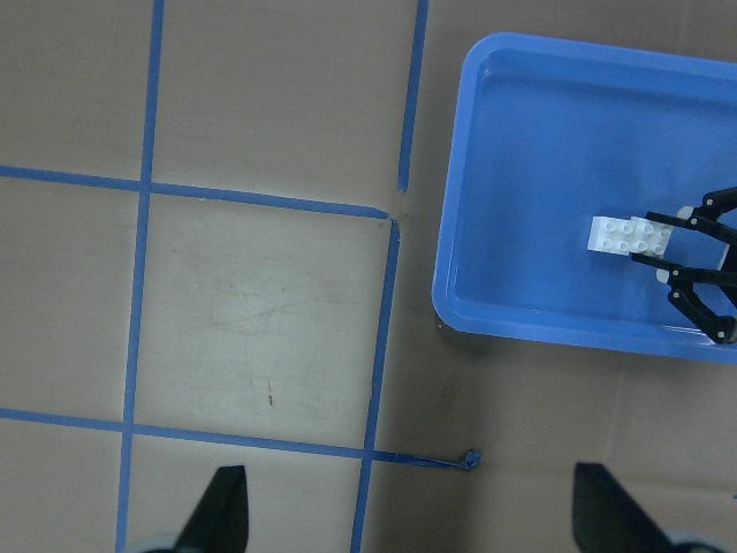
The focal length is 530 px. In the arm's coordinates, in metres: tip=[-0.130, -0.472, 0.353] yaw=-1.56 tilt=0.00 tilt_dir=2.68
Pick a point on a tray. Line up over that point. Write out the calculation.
Tray: pixel (553, 137)
Spot straight below the gripper: (385, 298)
Offset right in the image ~ 0.159 m
Offset up in the image ~ 0.150 m
Image right, in the arm's axes = (cos(yaw), sin(yaw)) = (cos(-1.56), sin(-1.56)) = (0.011, -1.000)
Image up, in the arm's axes = (-sin(yaw), cos(yaw)) = (1.000, 0.011)
Move = offset right * image right + offset up * image up = 0.159 * (0.011, -1.000) + 0.150 * (1.000, 0.011) = (0.152, -0.157) m
New position = tip + move = (-0.130, -0.472) + (0.152, -0.157) = (0.022, -0.629) m
Distance to move = sqrt(0.152**2 + (-0.157)**2) = 0.219 m
Lined up before moving (within 0.02 m)? 0.219 >= 0.02, so no
